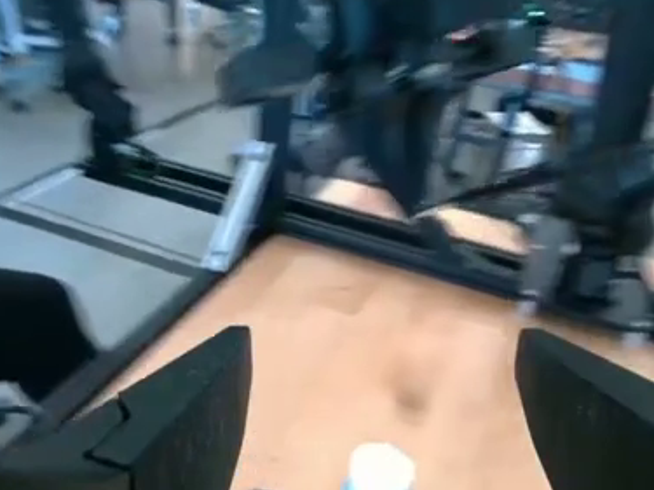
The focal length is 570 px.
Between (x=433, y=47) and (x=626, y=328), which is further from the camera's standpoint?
(x=626, y=328)

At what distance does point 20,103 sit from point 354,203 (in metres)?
3.266

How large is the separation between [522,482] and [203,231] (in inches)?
80.80

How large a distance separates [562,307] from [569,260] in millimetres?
50

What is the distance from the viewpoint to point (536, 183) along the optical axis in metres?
0.570

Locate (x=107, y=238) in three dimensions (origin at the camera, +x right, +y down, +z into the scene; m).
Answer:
(-0.847, -0.027, 2.201)

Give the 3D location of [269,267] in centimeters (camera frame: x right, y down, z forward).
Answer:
(-6.2, 2.5, 61.5)

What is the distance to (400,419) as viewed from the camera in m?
0.444

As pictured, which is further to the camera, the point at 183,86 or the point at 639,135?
the point at 183,86

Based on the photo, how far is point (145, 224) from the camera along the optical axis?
233.1cm

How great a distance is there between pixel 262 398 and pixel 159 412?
39.4 cm

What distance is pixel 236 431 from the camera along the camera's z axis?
0.094m

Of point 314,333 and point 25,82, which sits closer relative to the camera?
point 314,333

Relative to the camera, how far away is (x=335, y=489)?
383 millimetres

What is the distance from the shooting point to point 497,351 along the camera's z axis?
527 millimetres

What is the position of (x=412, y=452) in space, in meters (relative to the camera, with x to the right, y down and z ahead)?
(0.064, 0.154, 0.416)

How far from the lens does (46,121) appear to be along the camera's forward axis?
3.226 meters

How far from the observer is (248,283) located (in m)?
0.585

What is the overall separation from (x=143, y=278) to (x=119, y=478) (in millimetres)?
2042

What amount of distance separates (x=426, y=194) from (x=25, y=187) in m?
2.608

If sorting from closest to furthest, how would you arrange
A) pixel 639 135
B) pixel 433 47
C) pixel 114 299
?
pixel 433 47
pixel 639 135
pixel 114 299

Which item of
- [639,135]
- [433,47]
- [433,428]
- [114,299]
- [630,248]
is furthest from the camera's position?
[114,299]

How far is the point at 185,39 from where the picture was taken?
182.54 inches
